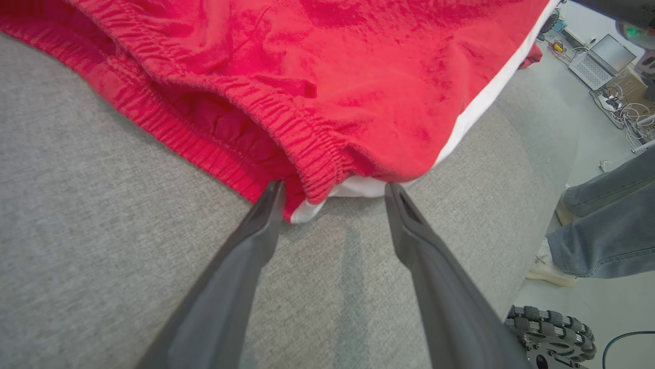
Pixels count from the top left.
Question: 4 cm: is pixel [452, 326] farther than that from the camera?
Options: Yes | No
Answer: Yes

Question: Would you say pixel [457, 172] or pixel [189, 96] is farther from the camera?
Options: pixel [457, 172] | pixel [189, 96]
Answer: pixel [457, 172]

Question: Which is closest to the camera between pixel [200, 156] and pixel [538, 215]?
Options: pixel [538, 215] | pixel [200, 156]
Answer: pixel [200, 156]

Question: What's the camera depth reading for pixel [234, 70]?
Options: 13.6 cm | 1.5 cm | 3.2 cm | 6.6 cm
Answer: 13.6 cm

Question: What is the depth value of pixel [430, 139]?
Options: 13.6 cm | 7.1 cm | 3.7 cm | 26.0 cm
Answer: 13.6 cm

